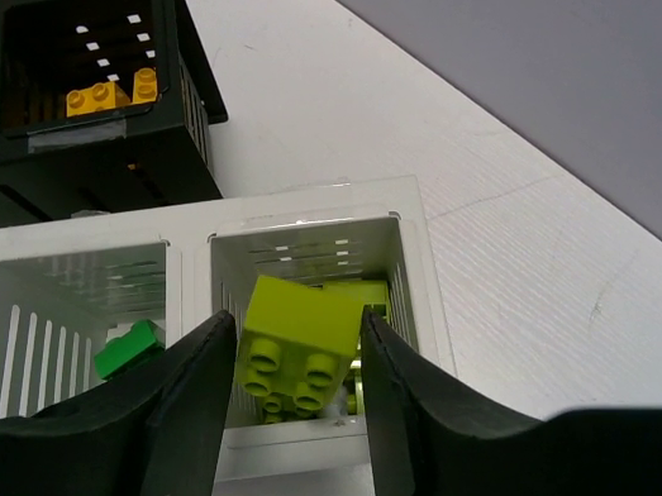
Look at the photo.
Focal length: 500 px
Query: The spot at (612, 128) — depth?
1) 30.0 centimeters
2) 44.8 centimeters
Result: 1) 30.0 centimeters
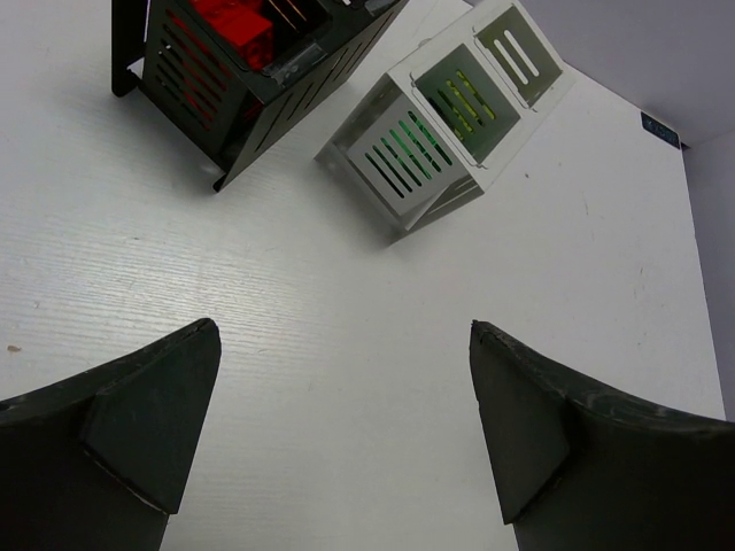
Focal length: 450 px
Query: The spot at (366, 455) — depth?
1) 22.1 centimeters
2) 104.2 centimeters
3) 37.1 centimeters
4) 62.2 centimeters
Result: 3) 37.1 centimeters
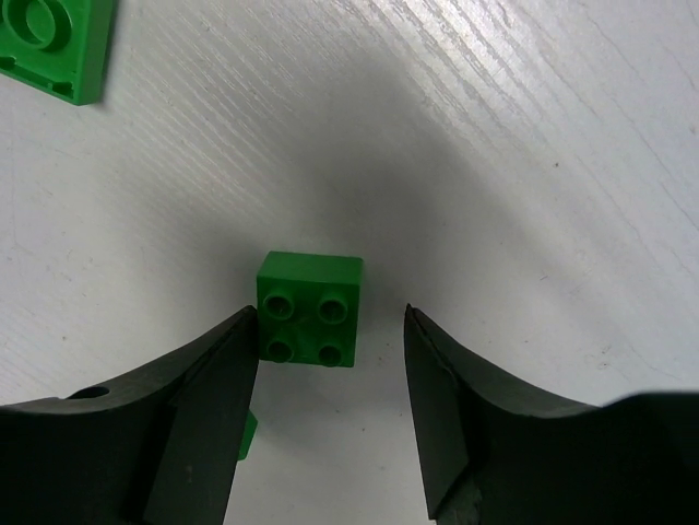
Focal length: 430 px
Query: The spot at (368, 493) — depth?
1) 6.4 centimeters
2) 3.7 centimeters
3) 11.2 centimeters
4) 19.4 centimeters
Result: 4) 19.4 centimeters
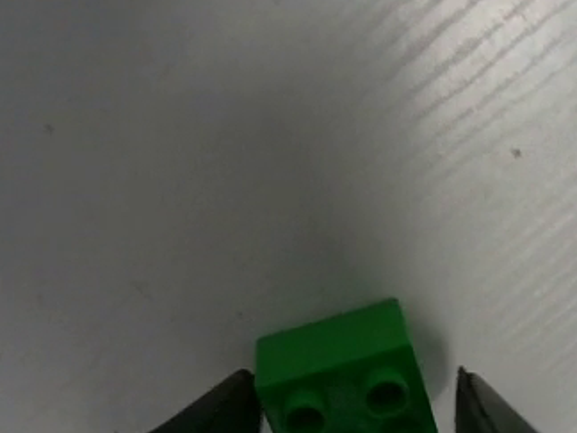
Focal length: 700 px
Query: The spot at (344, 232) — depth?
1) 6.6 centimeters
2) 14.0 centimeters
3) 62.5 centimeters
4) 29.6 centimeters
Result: 2) 14.0 centimeters
